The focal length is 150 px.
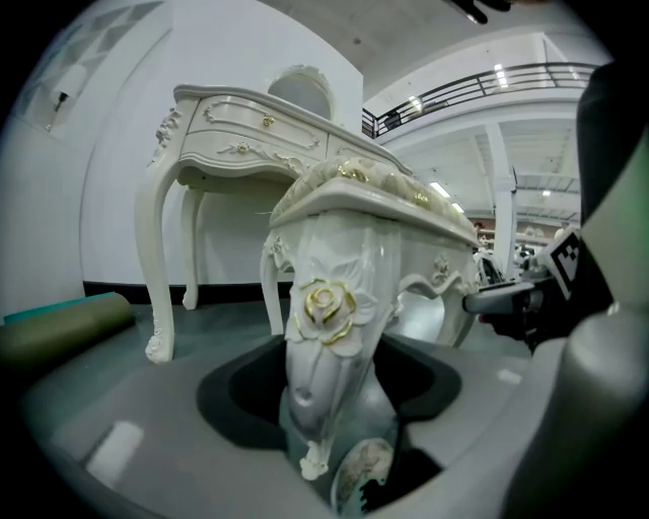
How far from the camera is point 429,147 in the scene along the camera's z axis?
225.7cm

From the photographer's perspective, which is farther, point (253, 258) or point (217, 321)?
point (253, 258)

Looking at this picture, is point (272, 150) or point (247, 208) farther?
point (247, 208)

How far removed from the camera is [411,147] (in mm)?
2353

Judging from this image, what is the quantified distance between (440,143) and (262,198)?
3.270m

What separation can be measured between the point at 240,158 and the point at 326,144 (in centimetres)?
27.4

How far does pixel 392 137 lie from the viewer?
2.490 meters

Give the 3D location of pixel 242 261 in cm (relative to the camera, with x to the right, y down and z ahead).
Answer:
(-43.3, 1.0, 70.7)

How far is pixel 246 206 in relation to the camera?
0.648m

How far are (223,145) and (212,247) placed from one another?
515mm

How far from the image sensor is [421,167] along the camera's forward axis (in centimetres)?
325.8

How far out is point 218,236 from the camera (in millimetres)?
623

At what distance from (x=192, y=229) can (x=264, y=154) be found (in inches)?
18.44

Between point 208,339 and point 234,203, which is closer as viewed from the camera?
point 208,339

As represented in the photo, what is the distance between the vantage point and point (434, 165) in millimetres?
2956

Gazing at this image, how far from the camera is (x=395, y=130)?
7.834 ft

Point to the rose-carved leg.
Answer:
[325, 336]

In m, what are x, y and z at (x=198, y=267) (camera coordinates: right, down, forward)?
(-0.624, 0.039, 0.598)
